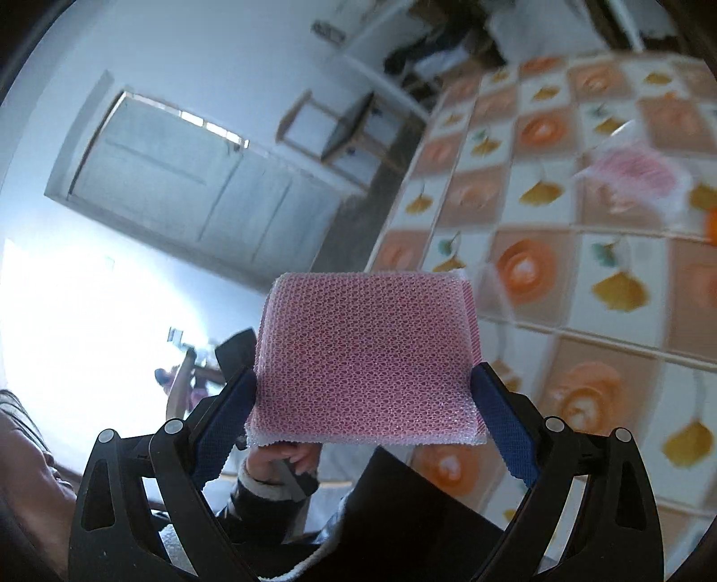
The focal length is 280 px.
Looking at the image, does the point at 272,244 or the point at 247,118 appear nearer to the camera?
the point at 247,118

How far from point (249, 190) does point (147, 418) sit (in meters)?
1.975

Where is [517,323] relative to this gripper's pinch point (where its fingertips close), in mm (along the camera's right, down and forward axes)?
(131, -13, 86)

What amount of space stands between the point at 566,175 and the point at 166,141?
205.7 cm

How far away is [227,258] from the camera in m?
1.774

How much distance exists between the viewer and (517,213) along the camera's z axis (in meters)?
0.250

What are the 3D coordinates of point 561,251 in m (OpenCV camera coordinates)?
(0.174, -0.041, 0.199)

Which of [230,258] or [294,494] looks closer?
[294,494]

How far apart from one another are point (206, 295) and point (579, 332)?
185.5cm

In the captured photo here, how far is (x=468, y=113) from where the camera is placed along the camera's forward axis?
371 mm

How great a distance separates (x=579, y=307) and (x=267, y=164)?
196.5 centimetres

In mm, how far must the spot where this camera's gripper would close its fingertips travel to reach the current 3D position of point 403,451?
180

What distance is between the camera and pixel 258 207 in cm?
177.2

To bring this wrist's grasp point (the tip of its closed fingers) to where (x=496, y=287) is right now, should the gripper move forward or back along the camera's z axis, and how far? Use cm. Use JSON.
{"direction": "forward", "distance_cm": 11.7}

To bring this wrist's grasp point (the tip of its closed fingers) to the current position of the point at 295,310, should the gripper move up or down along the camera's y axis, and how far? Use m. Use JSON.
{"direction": "up", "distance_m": 0.030}

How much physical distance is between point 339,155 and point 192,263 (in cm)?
111.2

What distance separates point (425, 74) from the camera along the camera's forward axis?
93.7cm

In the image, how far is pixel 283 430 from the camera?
10.6 cm

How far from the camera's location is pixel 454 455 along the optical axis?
0.692ft

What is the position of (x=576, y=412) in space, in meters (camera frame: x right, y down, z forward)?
(0.155, 0.084, 0.146)

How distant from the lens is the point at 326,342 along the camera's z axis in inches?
4.77

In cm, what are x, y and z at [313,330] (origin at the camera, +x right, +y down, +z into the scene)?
(-2.4, 1.5, 12.3)

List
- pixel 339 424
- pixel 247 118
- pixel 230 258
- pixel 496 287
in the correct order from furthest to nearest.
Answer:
1. pixel 230 258
2. pixel 247 118
3. pixel 496 287
4. pixel 339 424

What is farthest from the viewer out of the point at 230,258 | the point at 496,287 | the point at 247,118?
the point at 230,258

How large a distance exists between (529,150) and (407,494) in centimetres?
42.3

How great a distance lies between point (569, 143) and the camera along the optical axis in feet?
0.684

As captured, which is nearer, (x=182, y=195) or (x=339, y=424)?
(x=339, y=424)
